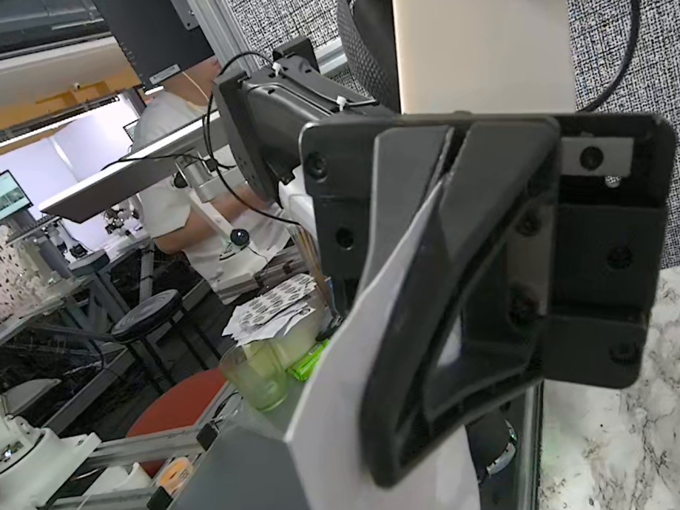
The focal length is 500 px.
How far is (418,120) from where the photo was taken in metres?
0.13

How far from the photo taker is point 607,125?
0.394 feet

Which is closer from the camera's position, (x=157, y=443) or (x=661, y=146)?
(x=661, y=146)

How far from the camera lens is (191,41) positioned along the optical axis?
91.3cm

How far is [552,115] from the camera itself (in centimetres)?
12.7

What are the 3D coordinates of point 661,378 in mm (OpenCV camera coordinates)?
(331, 118, 463)

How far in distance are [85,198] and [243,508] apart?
552mm

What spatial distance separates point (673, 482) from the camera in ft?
1.21

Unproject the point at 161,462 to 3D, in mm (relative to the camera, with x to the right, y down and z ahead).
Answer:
(-294, 329, 873)

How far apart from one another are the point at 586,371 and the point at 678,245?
663 millimetres

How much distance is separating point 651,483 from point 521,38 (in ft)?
1.34

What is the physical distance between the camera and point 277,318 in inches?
35.21

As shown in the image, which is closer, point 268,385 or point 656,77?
point 656,77

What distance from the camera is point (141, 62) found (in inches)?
35.63

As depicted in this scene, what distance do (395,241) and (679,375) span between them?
1.632 feet

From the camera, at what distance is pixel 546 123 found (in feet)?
0.37

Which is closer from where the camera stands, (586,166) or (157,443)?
(586,166)

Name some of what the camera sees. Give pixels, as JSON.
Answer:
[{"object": "thin smooth cable", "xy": [635, 11]}]
